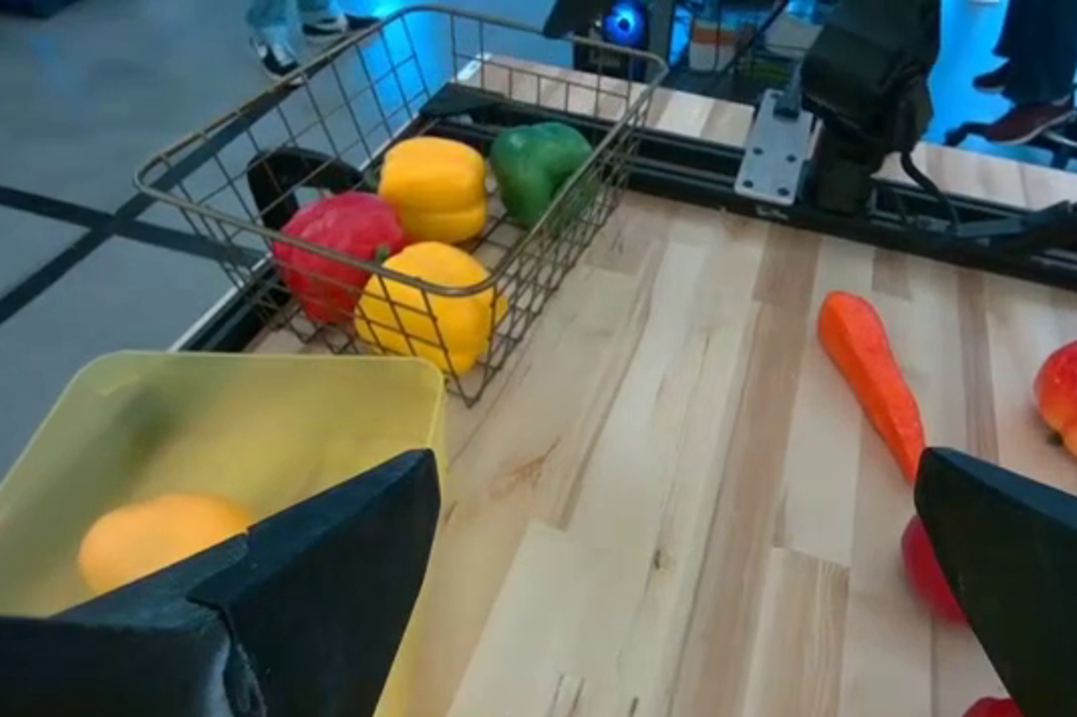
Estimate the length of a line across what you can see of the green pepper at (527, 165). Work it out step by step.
True size: about 7.2 cm
Opposite edges: (502, 198), (561, 124)
Size in the image = sqrt((561 - 502)^2 + (198 - 124)^2) = 95 px
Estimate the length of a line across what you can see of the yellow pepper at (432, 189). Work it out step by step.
True size: about 7.3 cm
Opposite edges: (379, 189), (484, 189)
Size in the image = 484 - 379 = 105 px
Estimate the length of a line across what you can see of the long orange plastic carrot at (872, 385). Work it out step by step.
True size: about 3.1 cm
Opposite edges: (856, 396), (899, 369)
Size in the image = sqrt((899 - 856)^2 + (396 - 369)^2) = 51 px
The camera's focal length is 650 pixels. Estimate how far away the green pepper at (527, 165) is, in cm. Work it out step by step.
Distance = focal length * true size / size in the image = 650 * 7.2 / 95 = 49.3 cm
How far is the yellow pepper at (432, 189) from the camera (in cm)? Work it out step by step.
Distance = focal length * true size / size in the image = 650 * 7.3 / 105 = 45.2 cm
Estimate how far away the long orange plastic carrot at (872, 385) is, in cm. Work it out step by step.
Distance = focal length * true size / size in the image = 650 * 3.1 / 51 = 39.5 cm
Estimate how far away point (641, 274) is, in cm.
50.3
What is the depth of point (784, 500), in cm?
38.2
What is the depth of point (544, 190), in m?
0.483
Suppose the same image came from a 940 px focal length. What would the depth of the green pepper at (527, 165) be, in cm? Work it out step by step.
Distance = focal length * true size / size in the image = 940 * 7.2 / 95 = 71.2 cm
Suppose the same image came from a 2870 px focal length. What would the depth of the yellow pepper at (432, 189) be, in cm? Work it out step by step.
Distance = focal length * true size / size in the image = 2870 * 7.3 / 105 = 199.5 cm
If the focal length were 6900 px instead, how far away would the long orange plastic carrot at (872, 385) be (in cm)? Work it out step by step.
Distance = focal length * true size / size in the image = 6900 * 3.1 / 51 = 419.4 cm
